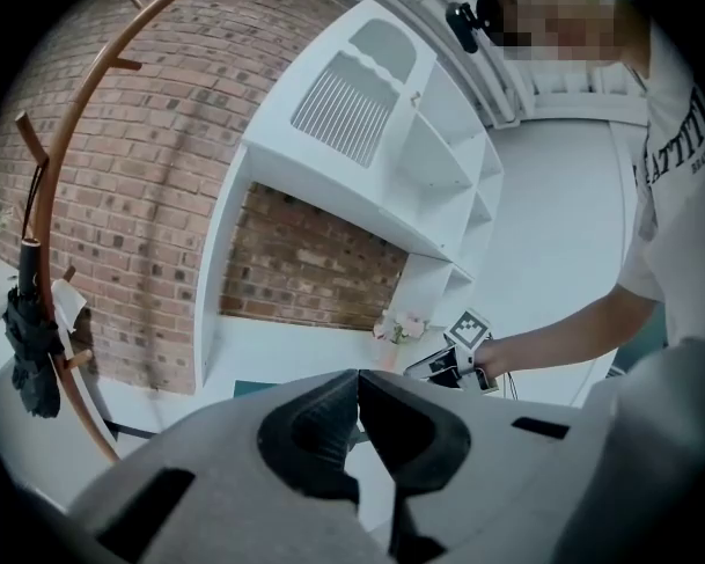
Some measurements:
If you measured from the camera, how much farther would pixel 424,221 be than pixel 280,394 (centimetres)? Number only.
65.6
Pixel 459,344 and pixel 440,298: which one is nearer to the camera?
pixel 459,344
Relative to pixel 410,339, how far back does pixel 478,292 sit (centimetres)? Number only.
35.0
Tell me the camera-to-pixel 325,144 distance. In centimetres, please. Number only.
28.2
